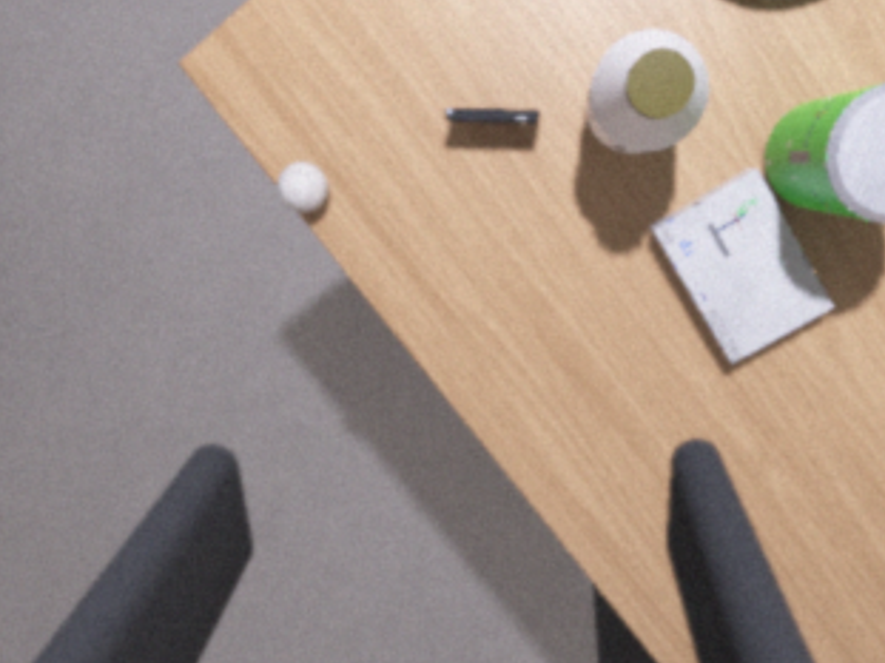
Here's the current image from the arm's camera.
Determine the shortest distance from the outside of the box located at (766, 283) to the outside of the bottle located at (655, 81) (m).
0.042 m.
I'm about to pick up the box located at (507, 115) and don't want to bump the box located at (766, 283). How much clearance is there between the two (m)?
0.096 m.
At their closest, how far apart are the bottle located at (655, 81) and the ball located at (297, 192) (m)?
0.170 m.
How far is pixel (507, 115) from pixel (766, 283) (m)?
0.188 m.
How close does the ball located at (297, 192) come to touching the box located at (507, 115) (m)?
0.088 m.
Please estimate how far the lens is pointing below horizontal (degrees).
74 deg.
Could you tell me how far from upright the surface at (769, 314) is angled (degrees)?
90 deg.
